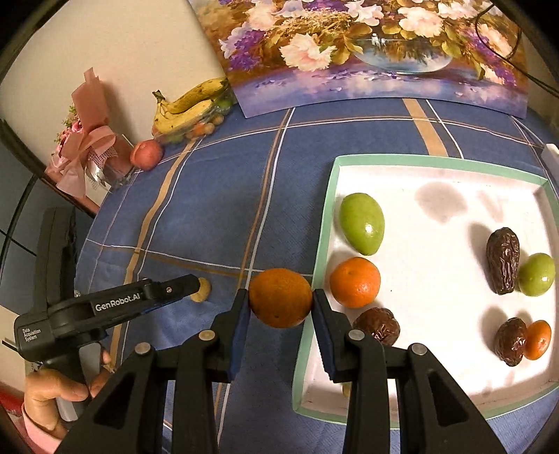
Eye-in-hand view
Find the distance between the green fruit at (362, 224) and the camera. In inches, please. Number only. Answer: 6.2
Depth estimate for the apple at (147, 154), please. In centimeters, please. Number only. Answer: 40.7
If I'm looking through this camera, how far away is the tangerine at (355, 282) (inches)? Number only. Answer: 5.5
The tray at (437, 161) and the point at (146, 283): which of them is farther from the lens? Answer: tray at (437, 161)
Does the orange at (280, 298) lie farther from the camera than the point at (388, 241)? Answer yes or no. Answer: No.
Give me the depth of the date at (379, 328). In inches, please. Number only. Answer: 4.8
